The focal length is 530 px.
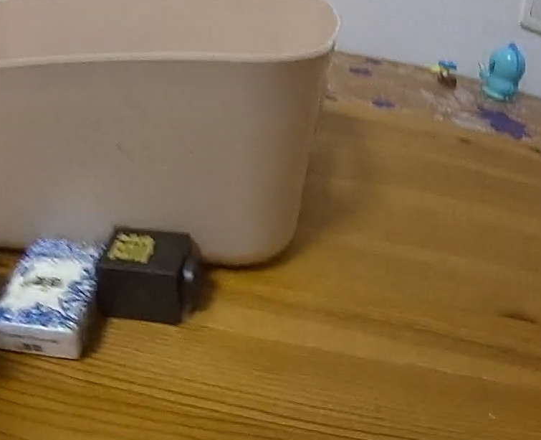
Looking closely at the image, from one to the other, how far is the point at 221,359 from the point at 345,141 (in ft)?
0.833

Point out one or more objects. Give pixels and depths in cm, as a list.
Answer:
- beige plastic bin (93, 133): 22.6 cm
- blue-and-white packet (46, 298): 22.6 cm
- dark brown box (145, 276): 23.2 cm
- blue figurine (504, 70): 57.0 cm

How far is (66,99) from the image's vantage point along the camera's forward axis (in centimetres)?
21.5

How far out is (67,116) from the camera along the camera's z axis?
0.221 metres

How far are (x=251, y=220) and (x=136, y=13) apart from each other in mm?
227

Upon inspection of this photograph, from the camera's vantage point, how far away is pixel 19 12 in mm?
384

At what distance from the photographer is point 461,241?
32.6cm

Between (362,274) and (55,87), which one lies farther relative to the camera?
(362,274)

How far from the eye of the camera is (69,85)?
0.692ft

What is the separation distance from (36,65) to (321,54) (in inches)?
4.68

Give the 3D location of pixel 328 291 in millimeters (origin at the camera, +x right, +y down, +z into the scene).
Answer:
(30, 37, 275)

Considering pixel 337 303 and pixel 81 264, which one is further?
pixel 337 303

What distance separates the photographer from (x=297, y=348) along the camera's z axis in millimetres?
240

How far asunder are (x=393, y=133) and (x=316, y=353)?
0.274m

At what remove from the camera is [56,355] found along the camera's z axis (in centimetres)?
22.1

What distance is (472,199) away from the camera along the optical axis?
0.375 m

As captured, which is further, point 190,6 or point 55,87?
point 190,6

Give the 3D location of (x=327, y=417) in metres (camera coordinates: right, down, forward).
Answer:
(0.024, 0.081, 0.209)
